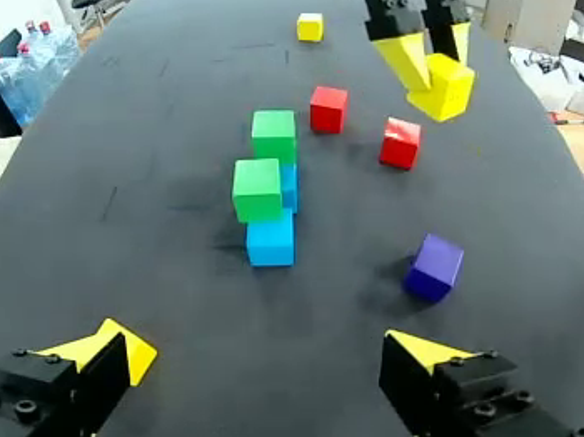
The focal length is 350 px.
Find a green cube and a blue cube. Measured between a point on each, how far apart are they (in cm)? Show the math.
Green cube: at (257, 175), depth ≈ 22.3 cm
Blue cube: at (267, 241), depth ≈ 22.8 cm
Gap across the image ≈ 4.2 cm
Depth gap = 22.8 - 22.3 = 0.5 cm
Straight-line distance = √(gap across the image² + depth gap²) = √(4.2² + 0.5²) = 4.2 cm
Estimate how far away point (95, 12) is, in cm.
225.0
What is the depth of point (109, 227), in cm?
28.7
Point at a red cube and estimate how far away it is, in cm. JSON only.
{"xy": [327, 100], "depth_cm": 30.8}
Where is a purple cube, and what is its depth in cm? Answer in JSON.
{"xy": [431, 276], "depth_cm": 19.9}
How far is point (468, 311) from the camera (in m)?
0.208
